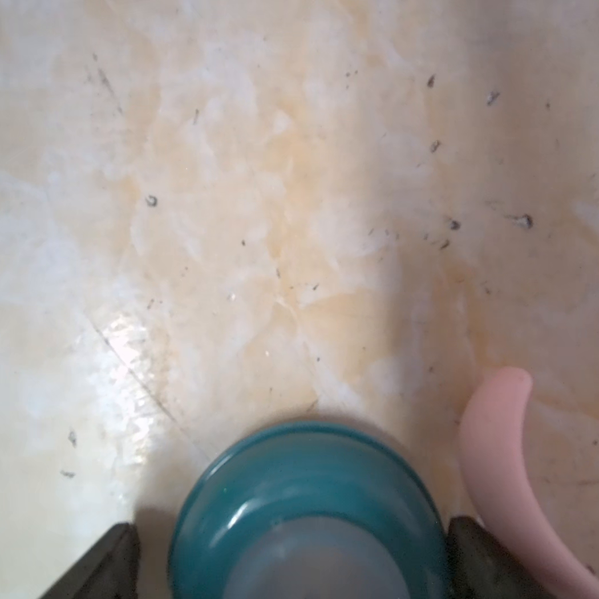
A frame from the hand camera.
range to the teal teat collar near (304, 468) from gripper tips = 0.028 m.
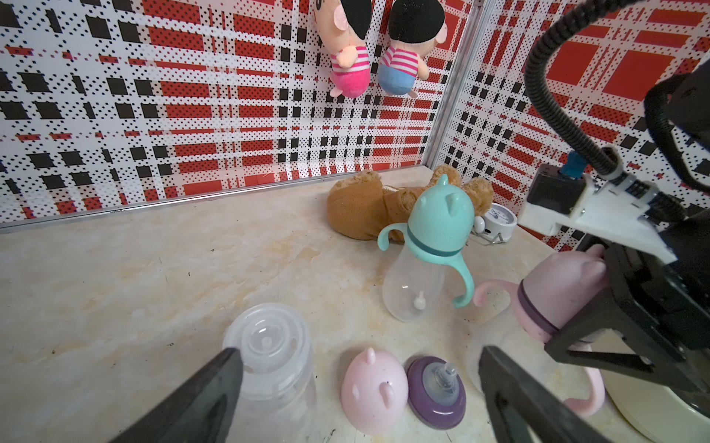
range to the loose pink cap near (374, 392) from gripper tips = 0.164 m.
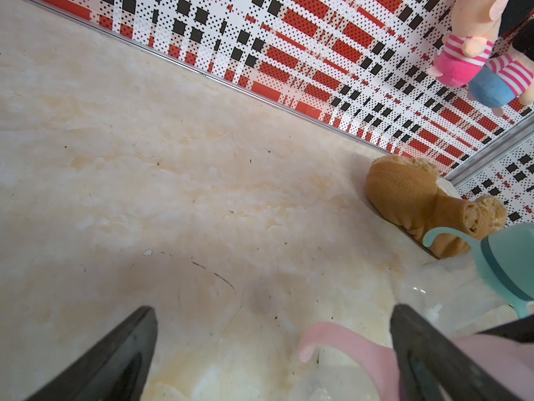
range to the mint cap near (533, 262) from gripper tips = 0.291 m.
